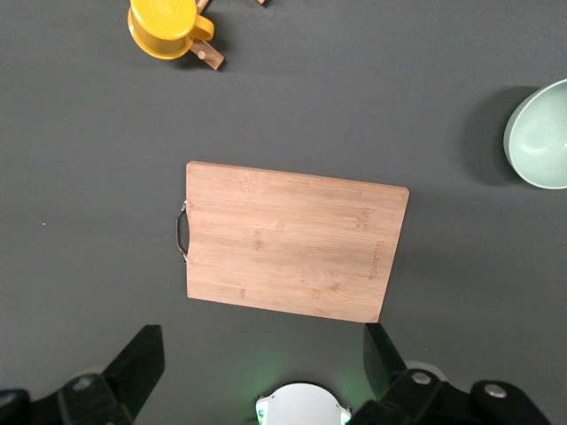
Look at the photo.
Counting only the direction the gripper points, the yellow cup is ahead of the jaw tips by 218 millimetres.
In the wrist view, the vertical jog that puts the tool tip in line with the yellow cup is 245 millimetres up.
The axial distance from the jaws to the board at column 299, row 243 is 376 millimetres.
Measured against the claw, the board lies right.
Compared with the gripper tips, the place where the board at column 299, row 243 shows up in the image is higher.
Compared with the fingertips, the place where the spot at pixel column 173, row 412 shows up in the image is lower.
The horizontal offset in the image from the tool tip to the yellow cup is 119 millimetres to the left.
